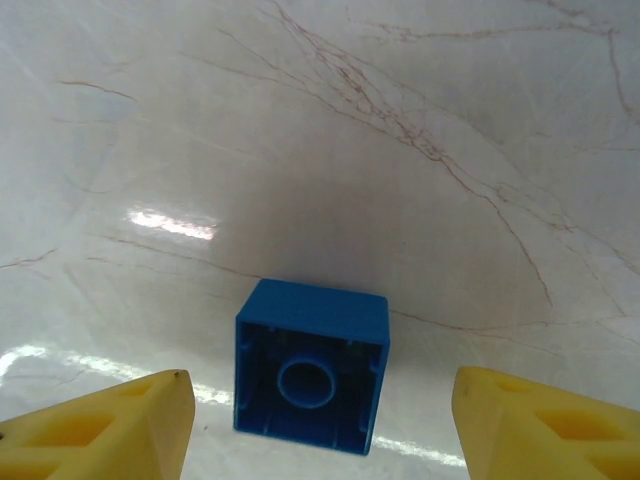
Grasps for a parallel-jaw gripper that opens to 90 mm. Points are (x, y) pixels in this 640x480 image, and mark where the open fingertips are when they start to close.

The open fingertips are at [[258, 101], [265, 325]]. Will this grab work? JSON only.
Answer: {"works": false, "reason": "finger_hits_object"}

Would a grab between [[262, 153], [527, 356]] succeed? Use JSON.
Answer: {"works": false, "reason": "slips"}

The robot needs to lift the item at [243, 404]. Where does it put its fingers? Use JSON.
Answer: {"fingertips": [[213, 327], [427, 364]]}

